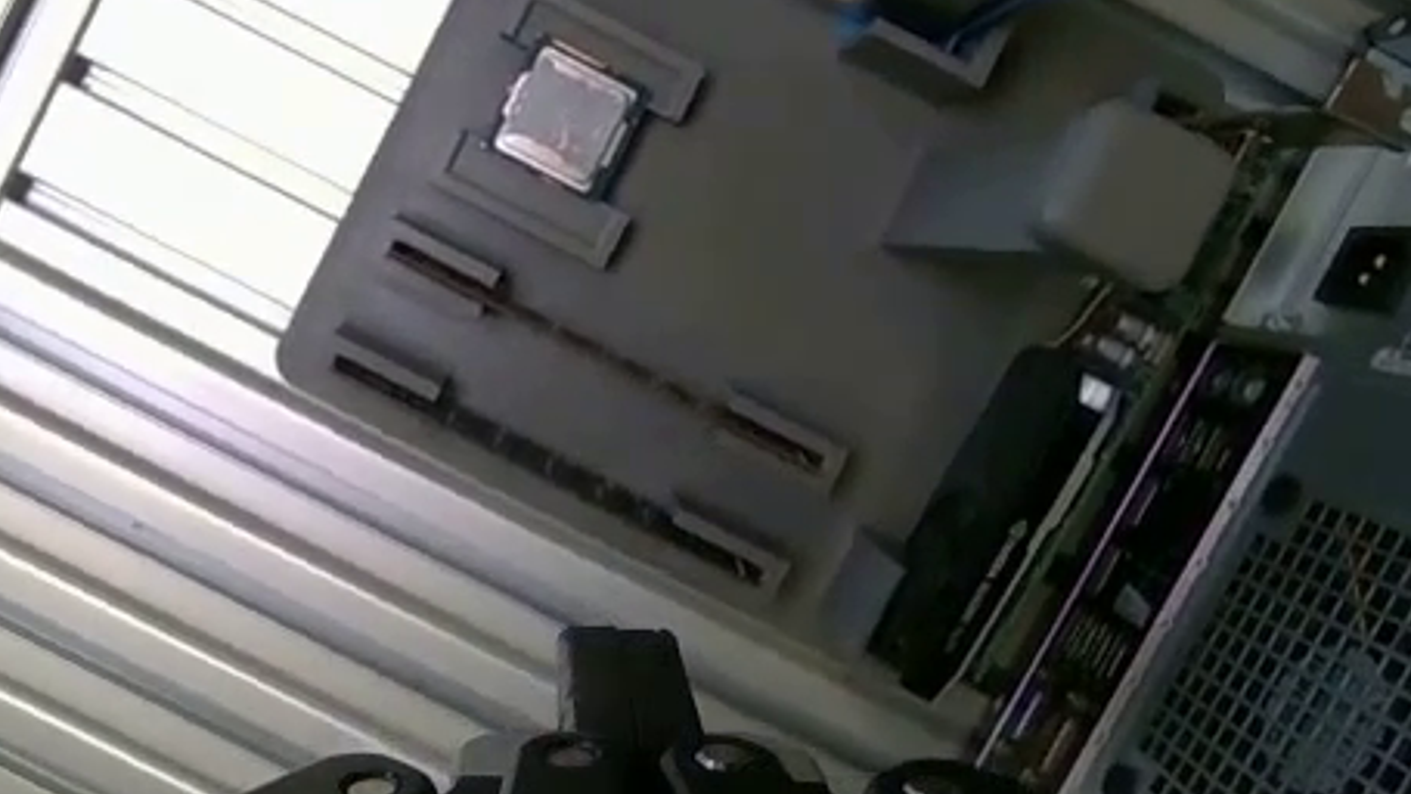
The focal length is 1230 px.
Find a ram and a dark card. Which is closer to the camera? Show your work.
Ram: at (603, 361), depth ~ 36.0 cm
Dark card: at (1000, 510), depth ~ 29.7 cm
Compare the depths: 29.7 < 36.0
Closer to the camera: dark card
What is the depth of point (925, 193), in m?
0.34
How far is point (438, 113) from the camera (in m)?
0.36
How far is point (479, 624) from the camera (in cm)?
37.2
